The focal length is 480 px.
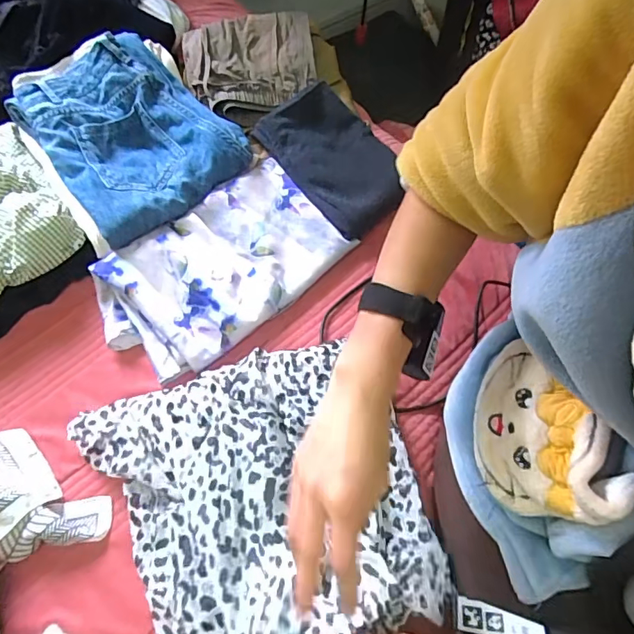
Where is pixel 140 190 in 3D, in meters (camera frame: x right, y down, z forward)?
(-0.249, -0.180, 0.641)

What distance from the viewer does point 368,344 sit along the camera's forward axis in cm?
39.0

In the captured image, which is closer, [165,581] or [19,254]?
[165,581]

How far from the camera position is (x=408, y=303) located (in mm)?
382

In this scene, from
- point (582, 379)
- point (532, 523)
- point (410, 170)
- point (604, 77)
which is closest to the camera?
point (604, 77)

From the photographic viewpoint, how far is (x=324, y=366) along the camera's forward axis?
552mm

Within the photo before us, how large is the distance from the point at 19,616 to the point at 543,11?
0.66 m

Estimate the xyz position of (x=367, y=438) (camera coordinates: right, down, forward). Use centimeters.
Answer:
(3.6, 8.6, 36.7)

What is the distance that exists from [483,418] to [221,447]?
0.27m

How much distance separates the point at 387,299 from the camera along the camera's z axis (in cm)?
38.9

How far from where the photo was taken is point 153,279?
615mm

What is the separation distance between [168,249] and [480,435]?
0.44 m

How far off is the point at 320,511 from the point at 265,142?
0.55 metres

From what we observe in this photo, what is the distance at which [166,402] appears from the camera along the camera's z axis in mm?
554

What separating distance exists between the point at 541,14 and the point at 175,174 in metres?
0.54

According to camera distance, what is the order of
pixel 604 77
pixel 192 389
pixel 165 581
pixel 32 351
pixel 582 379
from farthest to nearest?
pixel 32 351 → pixel 192 389 → pixel 165 581 → pixel 582 379 → pixel 604 77

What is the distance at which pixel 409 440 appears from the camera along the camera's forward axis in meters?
0.59

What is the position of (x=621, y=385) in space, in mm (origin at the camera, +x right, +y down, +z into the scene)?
(166, 35, 276)

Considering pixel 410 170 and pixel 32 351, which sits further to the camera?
pixel 32 351

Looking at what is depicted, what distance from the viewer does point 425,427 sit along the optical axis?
595 millimetres

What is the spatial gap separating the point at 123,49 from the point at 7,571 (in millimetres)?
694

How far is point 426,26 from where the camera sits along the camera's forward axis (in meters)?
1.50

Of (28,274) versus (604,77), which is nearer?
(604,77)
